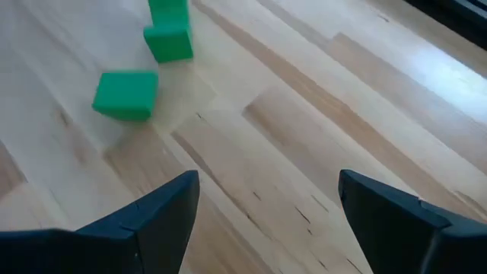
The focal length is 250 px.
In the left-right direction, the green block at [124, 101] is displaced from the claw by 0.09 metres to the left.
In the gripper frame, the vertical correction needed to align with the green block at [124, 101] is 0.02 metres up.
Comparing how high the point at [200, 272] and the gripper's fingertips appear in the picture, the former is lower.
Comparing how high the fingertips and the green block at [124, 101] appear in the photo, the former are lower.
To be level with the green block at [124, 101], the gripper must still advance 0.06 metres.
